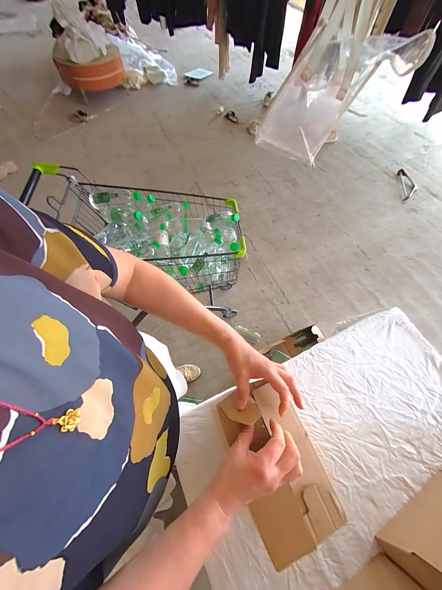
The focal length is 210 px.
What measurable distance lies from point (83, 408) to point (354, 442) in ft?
2.170

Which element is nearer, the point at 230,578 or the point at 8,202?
the point at 8,202

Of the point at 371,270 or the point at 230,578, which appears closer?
the point at 230,578

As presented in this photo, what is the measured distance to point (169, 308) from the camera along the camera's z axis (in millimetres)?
377

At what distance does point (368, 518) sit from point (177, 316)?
647mm

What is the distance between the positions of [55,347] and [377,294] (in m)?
1.886

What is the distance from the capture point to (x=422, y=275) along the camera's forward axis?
5.510 feet

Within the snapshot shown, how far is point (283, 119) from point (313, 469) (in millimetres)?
880

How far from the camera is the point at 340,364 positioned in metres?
0.645

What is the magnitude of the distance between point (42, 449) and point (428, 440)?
0.842 meters

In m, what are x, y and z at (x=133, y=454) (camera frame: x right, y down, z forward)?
(-0.104, 0.189, 0.254)

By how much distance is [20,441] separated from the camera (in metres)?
0.145

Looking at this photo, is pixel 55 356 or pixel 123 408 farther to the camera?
pixel 123 408

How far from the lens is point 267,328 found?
4.593 feet

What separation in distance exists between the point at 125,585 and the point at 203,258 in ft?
2.588

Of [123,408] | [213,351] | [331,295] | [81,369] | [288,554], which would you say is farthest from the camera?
[331,295]

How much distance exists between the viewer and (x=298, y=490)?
33.8cm

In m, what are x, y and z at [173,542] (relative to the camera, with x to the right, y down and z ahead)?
(-0.058, 0.302, 0.261)

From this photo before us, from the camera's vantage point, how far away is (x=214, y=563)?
1.473ft

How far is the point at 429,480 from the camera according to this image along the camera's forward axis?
52.8 centimetres

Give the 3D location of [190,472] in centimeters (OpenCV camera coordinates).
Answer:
(-7.3, 43.2, 52.1)

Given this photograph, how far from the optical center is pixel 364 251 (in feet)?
5.709

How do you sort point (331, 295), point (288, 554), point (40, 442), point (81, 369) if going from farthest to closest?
point (331, 295), point (288, 554), point (81, 369), point (40, 442)
